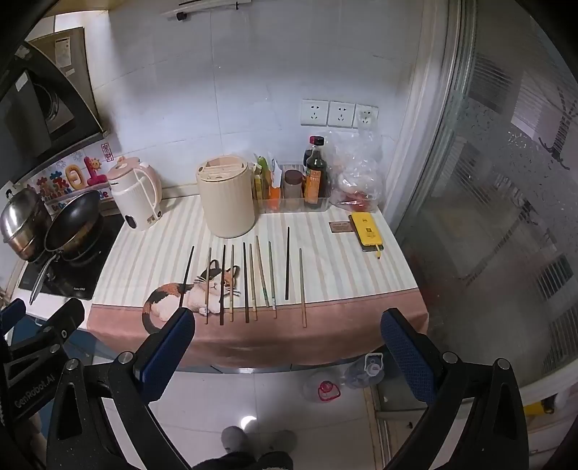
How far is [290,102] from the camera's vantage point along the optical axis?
1.938 ft

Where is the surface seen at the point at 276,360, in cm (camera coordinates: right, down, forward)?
(-3.6, 31.0, 55.6)

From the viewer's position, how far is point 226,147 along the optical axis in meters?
0.688

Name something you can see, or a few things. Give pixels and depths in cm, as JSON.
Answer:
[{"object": "desk", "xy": [343, 267], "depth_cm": 61.8}]

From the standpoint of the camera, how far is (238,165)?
56.0 cm

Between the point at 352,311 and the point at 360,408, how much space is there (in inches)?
34.90

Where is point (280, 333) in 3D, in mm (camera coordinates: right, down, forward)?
(-22, 198, 493)

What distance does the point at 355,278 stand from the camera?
596mm

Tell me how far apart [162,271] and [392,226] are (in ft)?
2.826

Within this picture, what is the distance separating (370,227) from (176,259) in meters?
0.622

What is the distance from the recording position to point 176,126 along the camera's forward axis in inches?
23.22

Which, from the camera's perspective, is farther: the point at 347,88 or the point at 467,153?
the point at 347,88

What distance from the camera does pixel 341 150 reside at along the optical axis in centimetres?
70.0

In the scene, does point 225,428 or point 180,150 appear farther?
point 225,428

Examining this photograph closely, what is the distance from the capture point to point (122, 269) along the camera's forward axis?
1.875 feet

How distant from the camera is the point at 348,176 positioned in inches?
26.63

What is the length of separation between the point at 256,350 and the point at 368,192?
0.576 meters

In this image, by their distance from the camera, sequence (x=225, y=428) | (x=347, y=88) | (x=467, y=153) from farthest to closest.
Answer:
(x=225, y=428), (x=347, y=88), (x=467, y=153)
